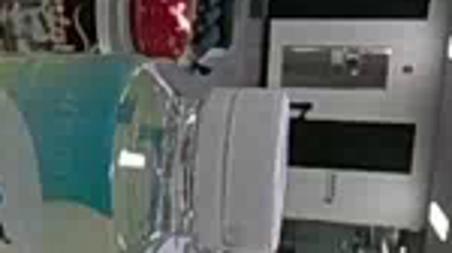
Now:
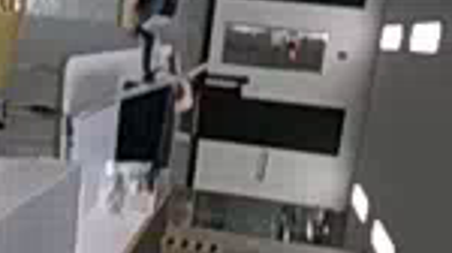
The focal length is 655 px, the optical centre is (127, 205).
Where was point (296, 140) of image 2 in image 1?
[364, 159]
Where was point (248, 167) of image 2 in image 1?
[315, 190]
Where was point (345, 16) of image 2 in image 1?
[407, 29]
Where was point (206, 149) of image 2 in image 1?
hidden
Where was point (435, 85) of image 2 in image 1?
out of view
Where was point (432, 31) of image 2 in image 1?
out of view
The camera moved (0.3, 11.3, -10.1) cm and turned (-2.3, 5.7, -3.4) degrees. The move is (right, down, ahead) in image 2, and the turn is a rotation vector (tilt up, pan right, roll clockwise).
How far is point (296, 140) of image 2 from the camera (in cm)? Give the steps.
Same point in image 1: (364, 159)
Lens distortion: small
With the camera's turn undone = (364, 159) rotated by (2.3, -5.7, 3.4) degrees = (296, 146)
Parallax in y = 146 - 140 = 6 px, too small to triangulate
Depth ≈ 956.3 cm
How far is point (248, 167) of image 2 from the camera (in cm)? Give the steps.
Same point in image 1: (315, 190)
Lens distortion: small
With the camera's turn undone = (315, 190) rotated by (2.3, -5.7, 3.4) degrees = (248, 173)
Parallax in y = 173 - 167 = 6 px, too small to triangulate
Depth ≈ 978.5 cm
